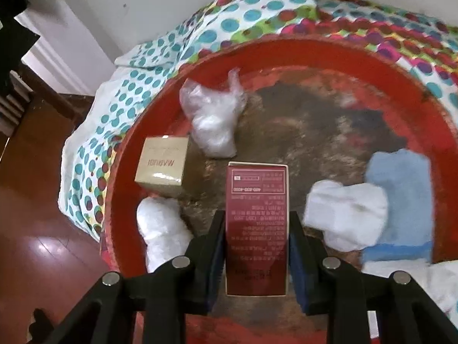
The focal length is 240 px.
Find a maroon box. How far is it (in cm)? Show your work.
Pixel: (258, 187)
Edges: (225, 228), (288, 229)
Size in pixels = sqrt((288 - 225)**2 + (229 - 228)**2) = 63 px
Actual size ~ 2.8 cm
Distance from the camera = focal length * actual size / size in pixels = 240 * 2.8 / 63 = 10.7 cm
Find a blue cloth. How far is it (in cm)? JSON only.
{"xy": [403, 172], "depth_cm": 15.1}
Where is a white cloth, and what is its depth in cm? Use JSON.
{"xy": [352, 214], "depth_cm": 13.9}
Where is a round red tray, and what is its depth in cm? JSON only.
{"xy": [326, 104], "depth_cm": 23.2}
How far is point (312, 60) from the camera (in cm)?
24.7
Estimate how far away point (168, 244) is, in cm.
16.0
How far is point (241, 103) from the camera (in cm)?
23.0
